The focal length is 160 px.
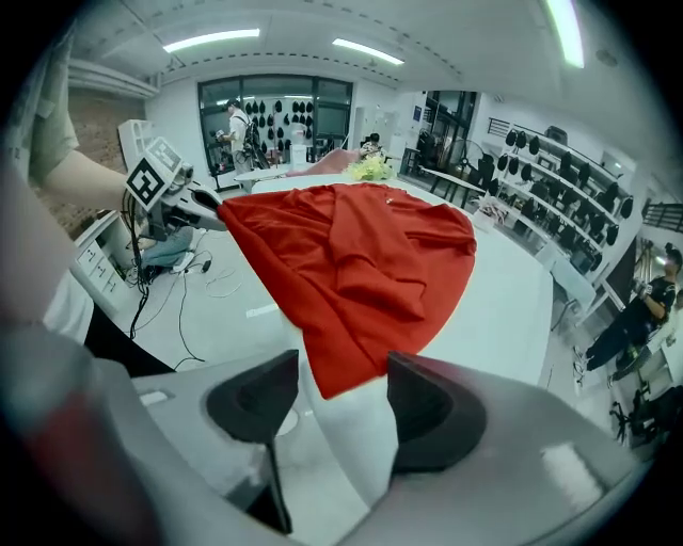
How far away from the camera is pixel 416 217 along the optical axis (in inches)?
11.81

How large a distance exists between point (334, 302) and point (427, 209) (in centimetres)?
28.8

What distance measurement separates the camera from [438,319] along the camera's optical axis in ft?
0.47

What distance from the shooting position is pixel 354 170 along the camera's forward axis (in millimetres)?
543

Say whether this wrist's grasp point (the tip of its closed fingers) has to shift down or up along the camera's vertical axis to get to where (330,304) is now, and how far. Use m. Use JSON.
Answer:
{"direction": "up", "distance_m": 0.025}

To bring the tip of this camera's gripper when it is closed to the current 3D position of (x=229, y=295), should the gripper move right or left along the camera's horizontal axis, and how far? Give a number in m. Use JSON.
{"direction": "left", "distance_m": 0.851}

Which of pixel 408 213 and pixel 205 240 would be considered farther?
pixel 205 240

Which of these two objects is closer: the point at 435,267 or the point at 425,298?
the point at 425,298

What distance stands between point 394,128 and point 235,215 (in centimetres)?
494.3

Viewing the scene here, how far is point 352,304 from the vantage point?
0.14m

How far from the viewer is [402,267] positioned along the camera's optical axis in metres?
0.17

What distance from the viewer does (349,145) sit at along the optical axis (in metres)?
3.61

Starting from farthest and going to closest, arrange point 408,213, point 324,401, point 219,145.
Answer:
point 219,145, point 408,213, point 324,401

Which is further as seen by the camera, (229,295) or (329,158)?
(329,158)

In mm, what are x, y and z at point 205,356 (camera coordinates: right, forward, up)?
(-850, 770, -522)

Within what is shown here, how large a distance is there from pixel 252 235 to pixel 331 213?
128mm

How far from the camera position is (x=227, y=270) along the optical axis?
1277 mm

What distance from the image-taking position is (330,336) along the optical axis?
5.02 inches

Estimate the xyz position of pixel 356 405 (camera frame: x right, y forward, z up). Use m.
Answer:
(0.012, 0.103, -0.101)

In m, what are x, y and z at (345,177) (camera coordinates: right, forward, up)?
(0.017, 0.581, 0.380)

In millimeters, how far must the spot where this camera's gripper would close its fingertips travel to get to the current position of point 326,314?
39

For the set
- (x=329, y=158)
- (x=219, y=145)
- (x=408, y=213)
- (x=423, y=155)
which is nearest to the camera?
(x=408, y=213)

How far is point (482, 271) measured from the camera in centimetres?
22.7

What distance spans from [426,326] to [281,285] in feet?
0.49

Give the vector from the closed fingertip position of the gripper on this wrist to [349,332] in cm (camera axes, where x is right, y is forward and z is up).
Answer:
(1.4, 2.4, 0.4)

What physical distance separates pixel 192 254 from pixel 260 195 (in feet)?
5.64

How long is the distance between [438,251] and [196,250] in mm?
2117
